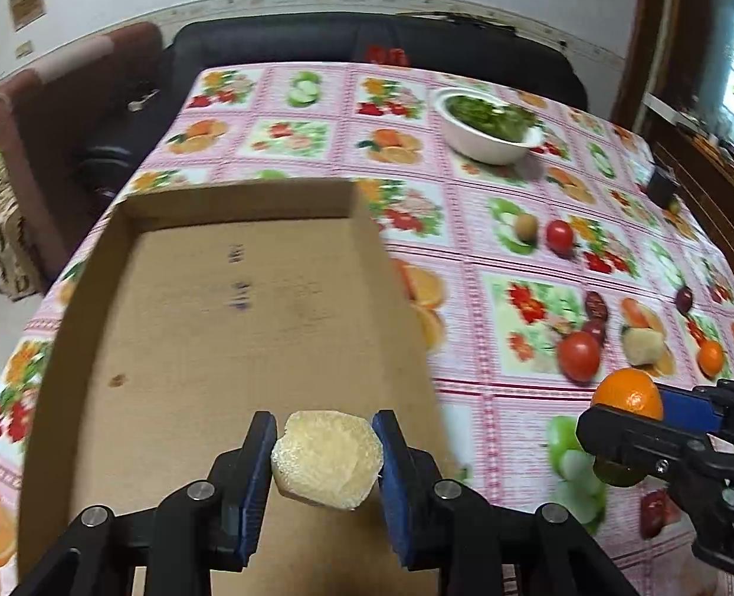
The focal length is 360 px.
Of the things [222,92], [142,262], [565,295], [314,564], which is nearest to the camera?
[314,564]

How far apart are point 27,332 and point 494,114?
0.537 meters

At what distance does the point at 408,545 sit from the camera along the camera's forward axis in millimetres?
65

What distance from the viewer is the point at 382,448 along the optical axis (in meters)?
0.100

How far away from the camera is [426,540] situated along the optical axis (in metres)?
0.066

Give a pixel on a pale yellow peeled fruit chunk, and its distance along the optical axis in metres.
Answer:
(326, 459), 0.094 metres

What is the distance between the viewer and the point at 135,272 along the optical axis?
24.1cm

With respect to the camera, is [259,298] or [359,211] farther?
[359,211]

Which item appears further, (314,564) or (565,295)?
(565,295)

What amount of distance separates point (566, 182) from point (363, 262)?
34.3 cm

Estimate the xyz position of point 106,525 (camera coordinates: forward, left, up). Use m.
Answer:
(0.051, 0.055, -0.049)

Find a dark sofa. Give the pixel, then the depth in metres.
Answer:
[370, 41], 1.181 metres

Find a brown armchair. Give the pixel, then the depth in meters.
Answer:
(64,118), 0.811 meters

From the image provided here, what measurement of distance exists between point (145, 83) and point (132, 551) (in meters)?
1.772

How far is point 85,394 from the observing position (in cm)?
16.9

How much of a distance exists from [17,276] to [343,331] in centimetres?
170.0

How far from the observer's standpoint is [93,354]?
18.7 centimetres

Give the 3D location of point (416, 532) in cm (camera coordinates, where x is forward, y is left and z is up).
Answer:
(6.8, -1.2, -5.1)

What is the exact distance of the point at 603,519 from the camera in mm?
158

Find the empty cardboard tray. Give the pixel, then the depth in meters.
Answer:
(199,318), 0.219 meters

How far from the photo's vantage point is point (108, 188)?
1.020 m
